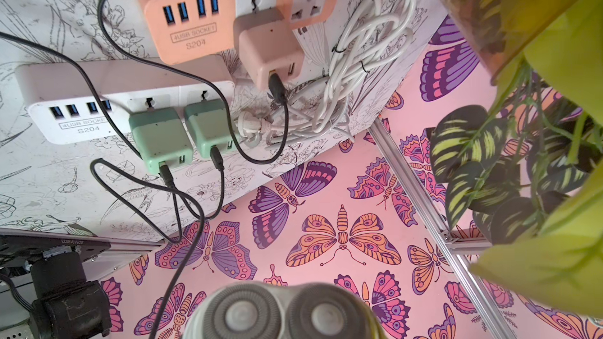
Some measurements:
The pink charger at (269,46) is approximately 0.045 m in width.
The camera is separated from the white power strip at (119,91) by 0.189 m.
